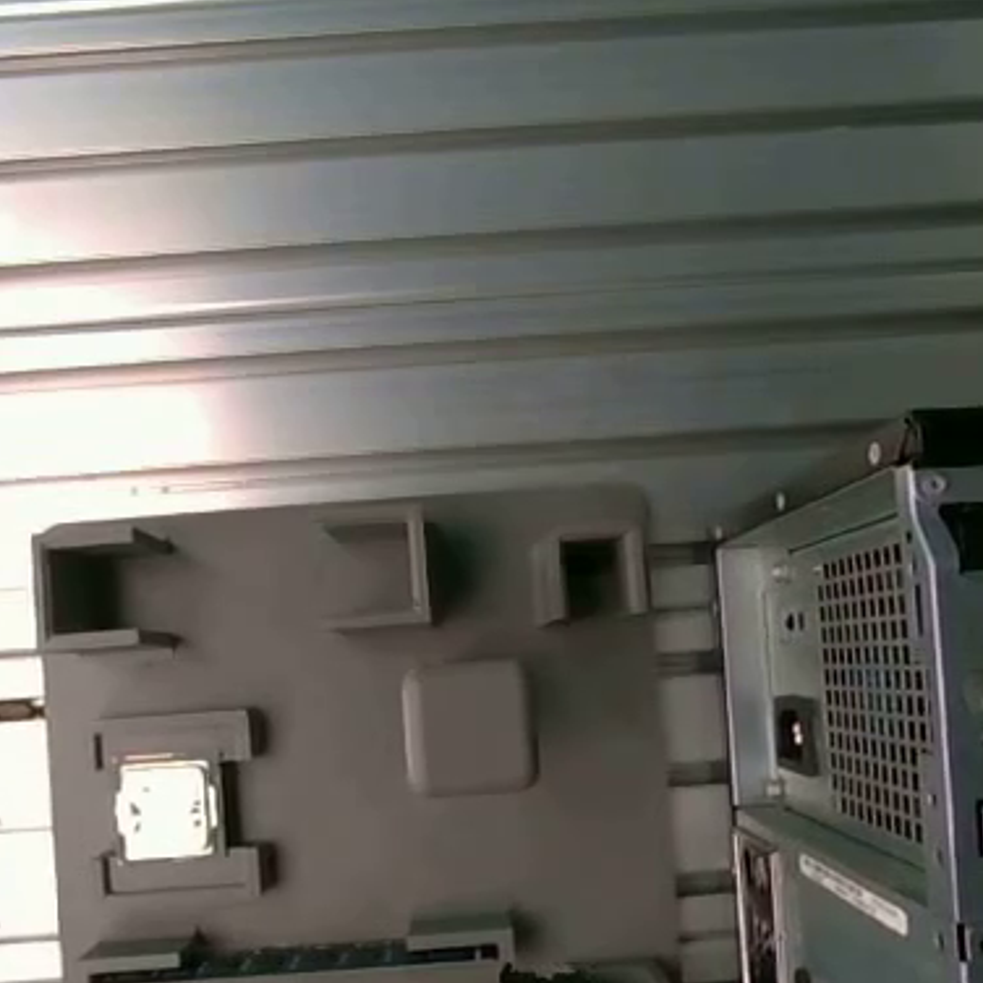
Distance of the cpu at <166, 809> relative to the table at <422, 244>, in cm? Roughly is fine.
The direct distance between the table at <422, 244> and the cpu at <166, 809> works out to 22 centimetres.
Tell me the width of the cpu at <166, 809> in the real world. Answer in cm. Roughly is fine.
The cpu at <166, 809> has a width of 4 centimetres.
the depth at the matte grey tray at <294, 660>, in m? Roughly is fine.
From the lens, the matte grey tray at <294, 660> is about 0.37 metres away.
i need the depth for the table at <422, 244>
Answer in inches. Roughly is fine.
From where the picture was taken, the table at <422, 244> is about 15 inches away.
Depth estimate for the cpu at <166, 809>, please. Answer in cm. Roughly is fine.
The range from the camera to the cpu at <166, 809> is 35 centimetres.
